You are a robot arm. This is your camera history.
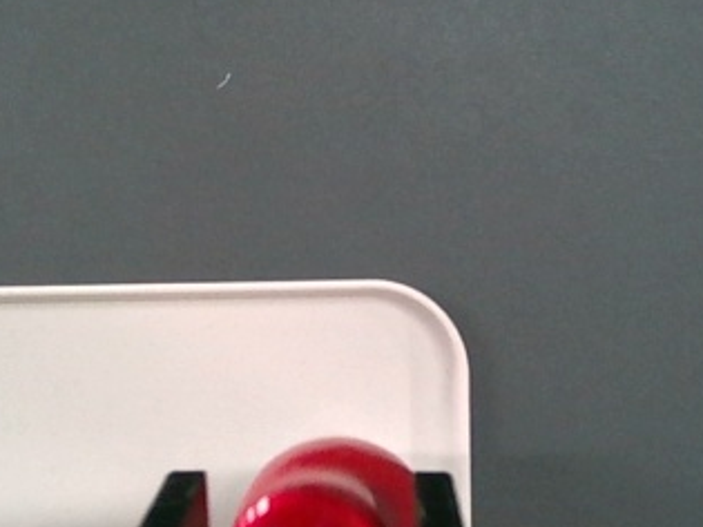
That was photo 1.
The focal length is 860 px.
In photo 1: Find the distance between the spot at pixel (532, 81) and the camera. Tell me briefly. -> Roughly 32.3 centimetres from the viewpoint.
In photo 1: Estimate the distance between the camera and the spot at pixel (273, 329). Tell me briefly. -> Approximately 31.7 centimetres.
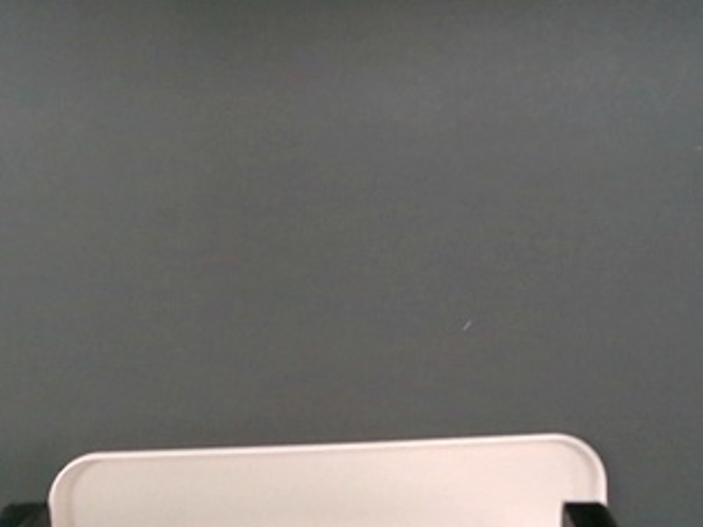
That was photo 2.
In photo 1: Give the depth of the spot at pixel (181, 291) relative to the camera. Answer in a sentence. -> Its depth is about 31.5 centimetres.
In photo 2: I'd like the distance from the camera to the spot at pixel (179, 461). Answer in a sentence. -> It's 59.7 centimetres away.
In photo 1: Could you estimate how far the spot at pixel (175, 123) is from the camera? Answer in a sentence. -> It's 31.7 centimetres away.
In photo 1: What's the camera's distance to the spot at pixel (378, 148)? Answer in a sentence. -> It's roughly 32.0 centimetres from the lens.
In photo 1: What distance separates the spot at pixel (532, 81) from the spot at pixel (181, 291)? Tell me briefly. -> Best guess: 15.2 centimetres.
